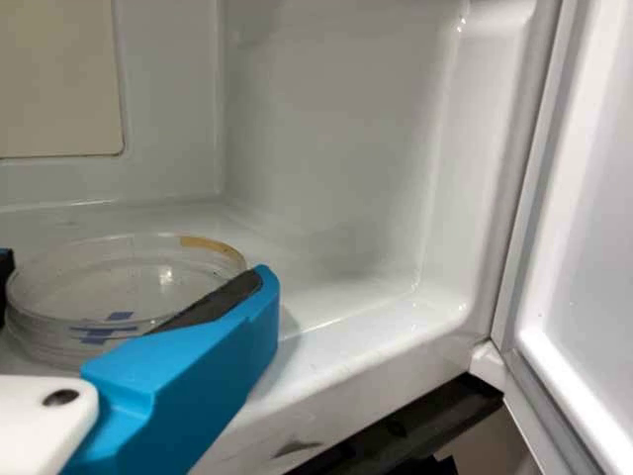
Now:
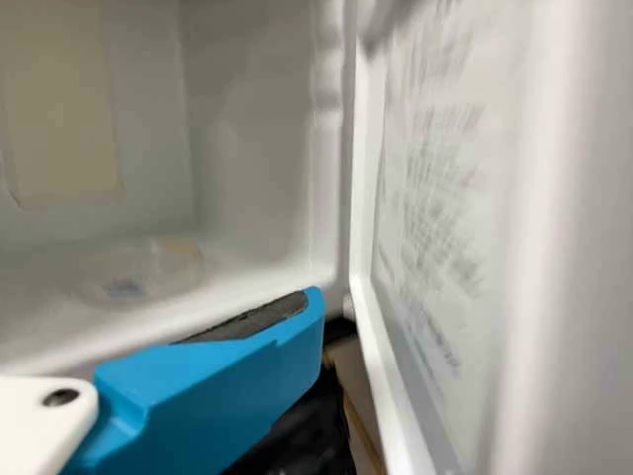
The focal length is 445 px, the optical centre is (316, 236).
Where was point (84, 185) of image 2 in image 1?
[89, 92]
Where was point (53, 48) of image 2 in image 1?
out of view
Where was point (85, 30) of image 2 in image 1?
out of view
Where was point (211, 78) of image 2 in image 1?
out of view
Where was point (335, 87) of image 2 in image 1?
out of view
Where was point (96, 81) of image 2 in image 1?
out of view
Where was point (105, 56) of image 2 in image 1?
out of view
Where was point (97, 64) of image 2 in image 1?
out of view
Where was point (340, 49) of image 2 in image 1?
out of view
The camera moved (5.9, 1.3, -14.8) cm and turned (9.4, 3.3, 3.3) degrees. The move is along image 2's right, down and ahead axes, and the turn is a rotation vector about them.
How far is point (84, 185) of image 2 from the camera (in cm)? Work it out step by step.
Match in image 1: (89, 92)
Lens distortion: small
Without the rotation = (89, 92) rotated by (-9.4, -3.3, -3.3) degrees = (59, 180)
Disparity in x = 59 - 84 = -25 px
Pixels from centre = 59 - 316 = -257 px
Depth = (focal length * move right - pixels from centre * move ahead) / disparity = (445 * 5.9 - (-257) * (-14.8)) / (-25) = (2625.5 - 3803.6) / (-25) = -1178.1 / (-25) = 47.1 cm
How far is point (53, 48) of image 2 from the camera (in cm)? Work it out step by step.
Match in image 1: out of view, so can't triangulate
Depth ≈ 42.2 cm
